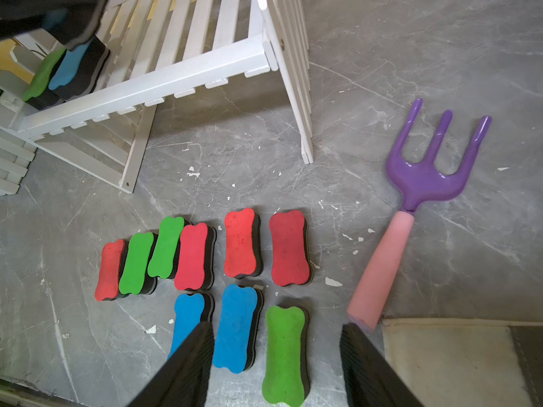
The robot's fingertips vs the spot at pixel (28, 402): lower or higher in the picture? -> higher
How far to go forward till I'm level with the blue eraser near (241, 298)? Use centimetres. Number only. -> 10.3
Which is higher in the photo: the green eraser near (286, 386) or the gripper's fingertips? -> the gripper's fingertips
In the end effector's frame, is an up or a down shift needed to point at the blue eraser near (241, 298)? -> down
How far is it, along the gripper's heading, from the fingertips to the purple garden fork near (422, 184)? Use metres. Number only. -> 0.146
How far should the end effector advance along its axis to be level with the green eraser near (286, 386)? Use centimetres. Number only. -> 4.4
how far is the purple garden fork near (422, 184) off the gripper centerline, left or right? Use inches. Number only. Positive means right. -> 5.7
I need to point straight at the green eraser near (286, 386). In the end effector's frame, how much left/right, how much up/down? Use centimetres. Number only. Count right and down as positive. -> 1.1, 12.2
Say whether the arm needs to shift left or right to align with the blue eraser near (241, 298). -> left
